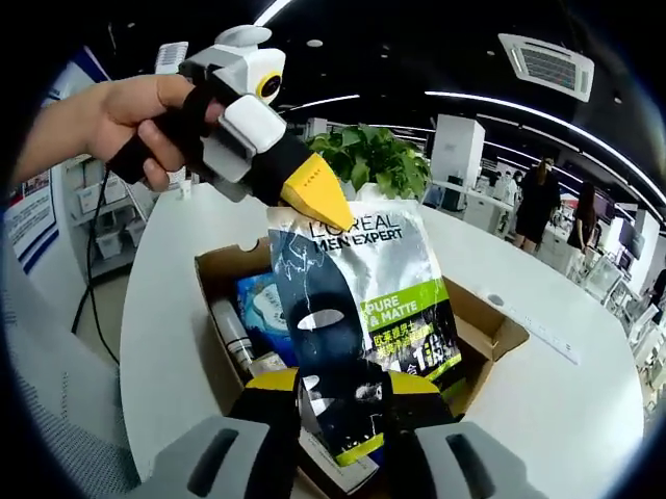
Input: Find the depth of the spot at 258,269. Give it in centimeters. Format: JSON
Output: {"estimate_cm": 29.4}
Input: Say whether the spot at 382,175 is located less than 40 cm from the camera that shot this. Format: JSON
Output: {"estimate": false}
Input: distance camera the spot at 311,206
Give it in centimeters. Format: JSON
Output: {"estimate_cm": 10.8}
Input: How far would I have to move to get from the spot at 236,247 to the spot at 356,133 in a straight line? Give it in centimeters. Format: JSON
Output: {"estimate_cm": 41.6}
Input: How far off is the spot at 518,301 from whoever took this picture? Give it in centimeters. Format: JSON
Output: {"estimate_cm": 37.1}
